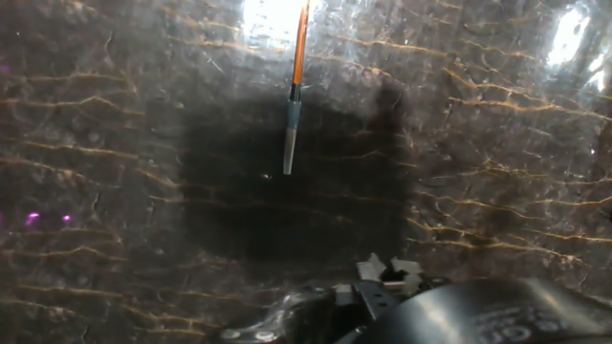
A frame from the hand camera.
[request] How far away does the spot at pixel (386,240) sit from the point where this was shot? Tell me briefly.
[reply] Somewhere near 44.6cm.
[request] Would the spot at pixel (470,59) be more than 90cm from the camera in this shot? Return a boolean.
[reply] False
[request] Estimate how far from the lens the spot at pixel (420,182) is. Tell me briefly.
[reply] Maybe 43.1cm.
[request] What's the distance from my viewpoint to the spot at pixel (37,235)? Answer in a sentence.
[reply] It's about 41.4cm away.
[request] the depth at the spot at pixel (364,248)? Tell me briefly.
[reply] About 44.6cm from the camera.
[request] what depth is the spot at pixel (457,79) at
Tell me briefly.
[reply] Approximately 40.4cm.
